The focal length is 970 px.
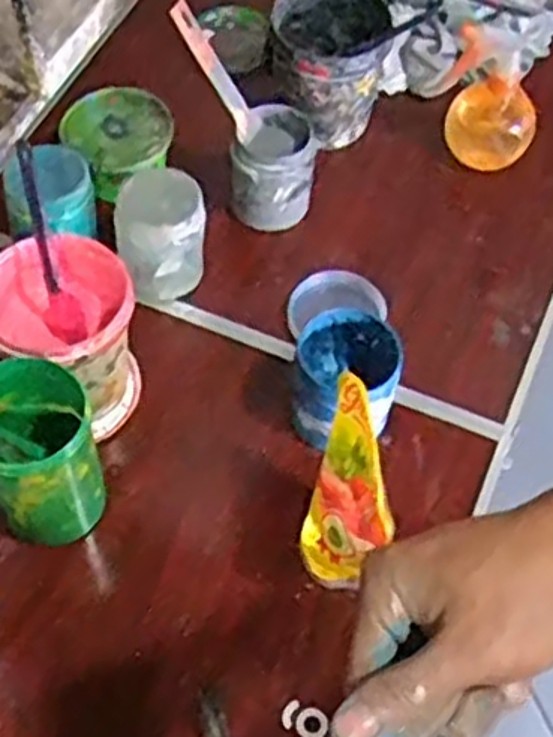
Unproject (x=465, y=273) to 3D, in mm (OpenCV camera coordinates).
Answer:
(202, -102, 1059)

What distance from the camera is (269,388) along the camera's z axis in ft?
2.975

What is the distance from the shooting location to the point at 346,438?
0.706 m

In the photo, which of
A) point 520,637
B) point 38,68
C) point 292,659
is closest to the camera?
point 520,637

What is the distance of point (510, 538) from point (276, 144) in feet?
2.145

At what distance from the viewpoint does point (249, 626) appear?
0.787 m

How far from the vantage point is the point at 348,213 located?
3.555 feet

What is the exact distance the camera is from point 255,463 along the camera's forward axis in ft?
2.901

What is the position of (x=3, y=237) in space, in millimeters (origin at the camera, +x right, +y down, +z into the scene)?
(-278, -134, 976)

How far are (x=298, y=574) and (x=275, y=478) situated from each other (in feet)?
0.337

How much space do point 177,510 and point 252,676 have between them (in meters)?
0.177

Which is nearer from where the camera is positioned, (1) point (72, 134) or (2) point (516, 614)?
(2) point (516, 614)

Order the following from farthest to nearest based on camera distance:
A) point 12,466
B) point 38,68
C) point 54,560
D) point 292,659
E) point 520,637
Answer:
point 38,68 → point 54,560 → point 292,659 → point 12,466 → point 520,637

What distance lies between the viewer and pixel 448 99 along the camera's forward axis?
109.6 cm

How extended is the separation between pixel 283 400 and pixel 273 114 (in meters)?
0.291

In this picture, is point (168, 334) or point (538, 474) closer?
point (168, 334)

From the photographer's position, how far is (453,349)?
44.68 inches

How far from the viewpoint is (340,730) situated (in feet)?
1.194

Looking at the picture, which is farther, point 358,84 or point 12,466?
point 358,84

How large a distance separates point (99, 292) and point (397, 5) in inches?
21.98

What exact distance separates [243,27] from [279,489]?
597 mm

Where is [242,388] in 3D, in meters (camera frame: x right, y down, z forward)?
(-0.033, 0.019, 0.913)

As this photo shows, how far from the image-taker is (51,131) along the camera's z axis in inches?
40.91
